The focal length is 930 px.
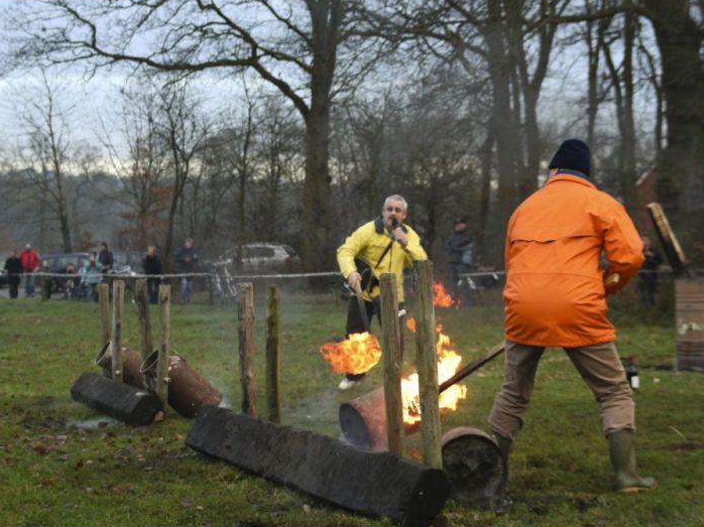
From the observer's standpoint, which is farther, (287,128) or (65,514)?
(287,128)

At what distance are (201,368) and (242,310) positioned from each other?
4.88 meters

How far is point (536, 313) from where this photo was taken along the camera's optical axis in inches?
220

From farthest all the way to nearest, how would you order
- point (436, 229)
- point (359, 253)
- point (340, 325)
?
point (436, 229), point (340, 325), point (359, 253)

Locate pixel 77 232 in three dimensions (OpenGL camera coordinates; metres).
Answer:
(-14.19, 1.62, -48.19)

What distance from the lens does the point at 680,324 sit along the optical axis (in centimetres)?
1111

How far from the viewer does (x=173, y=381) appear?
8.70m

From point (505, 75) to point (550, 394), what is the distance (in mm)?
6714

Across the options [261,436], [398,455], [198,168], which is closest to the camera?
[398,455]

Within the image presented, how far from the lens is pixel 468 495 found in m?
5.56

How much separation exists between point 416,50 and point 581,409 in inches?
287

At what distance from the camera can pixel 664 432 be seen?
7.38 m

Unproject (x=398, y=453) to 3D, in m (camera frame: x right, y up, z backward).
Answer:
(0.28, -1.13, -5.49)

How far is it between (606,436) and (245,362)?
9.59 ft

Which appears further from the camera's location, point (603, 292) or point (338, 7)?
point (338, 7)

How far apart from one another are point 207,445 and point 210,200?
88.5 feet

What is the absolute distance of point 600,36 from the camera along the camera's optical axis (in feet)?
49.9

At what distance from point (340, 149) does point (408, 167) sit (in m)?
3.67

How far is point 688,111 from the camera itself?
15.6 meters

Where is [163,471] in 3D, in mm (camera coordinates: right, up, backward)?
(-1356, -1498, -6722)

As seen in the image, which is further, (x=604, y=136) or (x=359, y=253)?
(x=604, y=136)

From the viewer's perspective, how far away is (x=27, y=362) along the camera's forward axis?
13188 mm

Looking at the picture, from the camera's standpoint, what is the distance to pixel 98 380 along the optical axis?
9471mm
